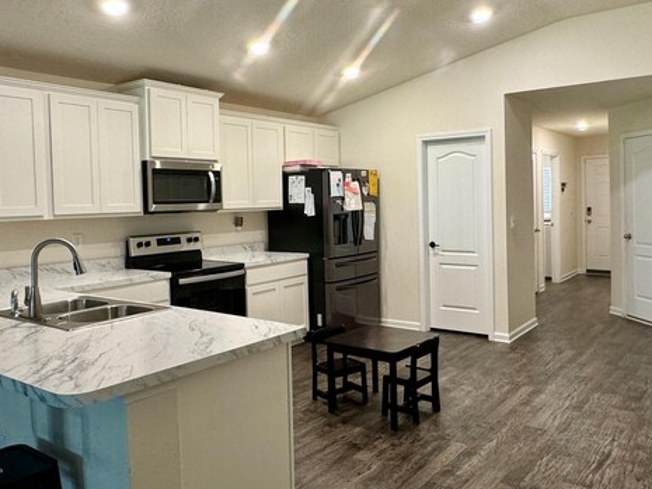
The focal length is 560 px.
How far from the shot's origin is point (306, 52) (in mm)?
4457

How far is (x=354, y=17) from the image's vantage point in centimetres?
398

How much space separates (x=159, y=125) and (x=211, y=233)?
1.27m

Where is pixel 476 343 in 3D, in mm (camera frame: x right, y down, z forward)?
(1376, 906, 5137)

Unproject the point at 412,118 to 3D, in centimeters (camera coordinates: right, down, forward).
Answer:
(88, -127, 553)

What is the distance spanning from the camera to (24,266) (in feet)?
12.9

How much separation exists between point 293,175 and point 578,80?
2.66 metres

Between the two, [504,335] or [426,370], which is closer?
[426,370]

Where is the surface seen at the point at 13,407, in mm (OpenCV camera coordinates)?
(-1169, 606, 2210)

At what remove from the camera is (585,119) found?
6788 millimetres

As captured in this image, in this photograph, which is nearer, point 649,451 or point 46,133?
point 649,451

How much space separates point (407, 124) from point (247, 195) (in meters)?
1.78

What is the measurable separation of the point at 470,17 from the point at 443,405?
2895mm

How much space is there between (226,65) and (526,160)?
3.06 metres

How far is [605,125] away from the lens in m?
7.56

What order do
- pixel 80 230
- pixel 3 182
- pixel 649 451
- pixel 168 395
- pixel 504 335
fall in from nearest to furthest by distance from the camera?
pixel 168 395 → pixel 649 451 → pixel 3 182 → pixel 80 230 → pixel 504 335

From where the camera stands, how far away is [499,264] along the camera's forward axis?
202 inches

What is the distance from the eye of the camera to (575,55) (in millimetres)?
4520

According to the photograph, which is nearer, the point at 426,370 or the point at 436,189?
the point at 426,370

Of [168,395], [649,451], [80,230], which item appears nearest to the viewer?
[168,395]

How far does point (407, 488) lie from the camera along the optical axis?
8.84 feet

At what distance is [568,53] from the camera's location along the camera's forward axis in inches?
179

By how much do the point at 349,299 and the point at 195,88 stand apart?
2.42 m
